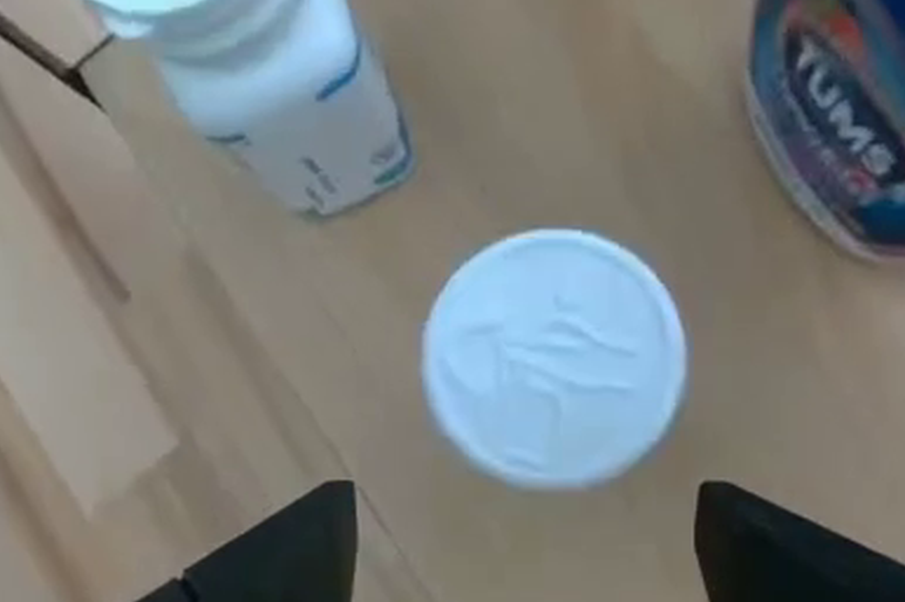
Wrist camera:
Q: Calculate the tool-frame translation, excluding approach, that aligns the gripper with the white-capped bottle.
A: 0.2 centimeters right and 2.0 centimeters up
Q: What's the forward offset of the white-capped bottle from the fingertips along the tool axis?
A: 0.8 centimeters
